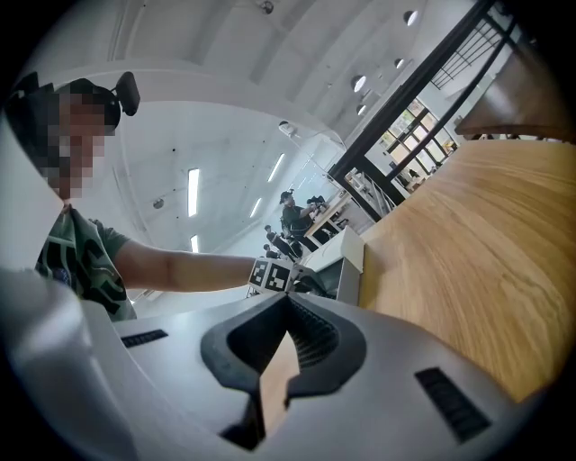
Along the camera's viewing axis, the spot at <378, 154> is 5.47 metres out.
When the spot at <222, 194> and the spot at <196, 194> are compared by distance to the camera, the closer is the spot at <196, 194>.
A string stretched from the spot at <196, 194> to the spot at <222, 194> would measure 2.27 metres.
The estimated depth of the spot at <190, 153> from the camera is 2.37 metres.
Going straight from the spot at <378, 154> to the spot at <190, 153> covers 7.49 metres.
